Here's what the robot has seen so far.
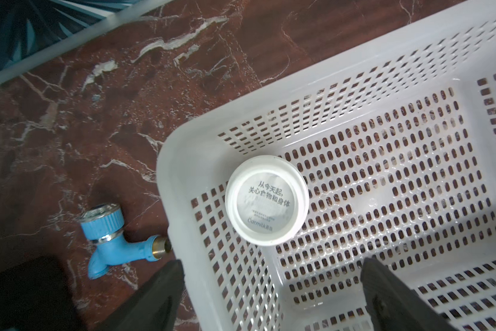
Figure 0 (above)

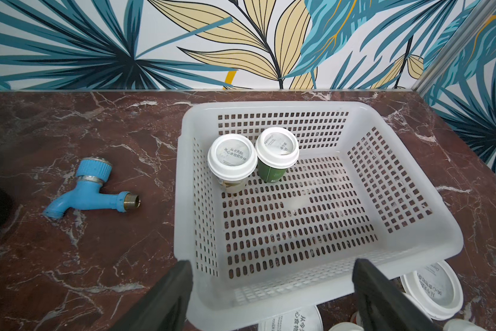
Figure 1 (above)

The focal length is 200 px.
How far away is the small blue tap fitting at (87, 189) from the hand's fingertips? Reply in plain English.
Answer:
The gap is 319 mm.
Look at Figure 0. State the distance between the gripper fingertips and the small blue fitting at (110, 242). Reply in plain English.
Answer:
approx 240 mm
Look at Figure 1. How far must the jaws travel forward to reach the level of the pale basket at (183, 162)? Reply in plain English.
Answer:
152 mm along the approach axis.
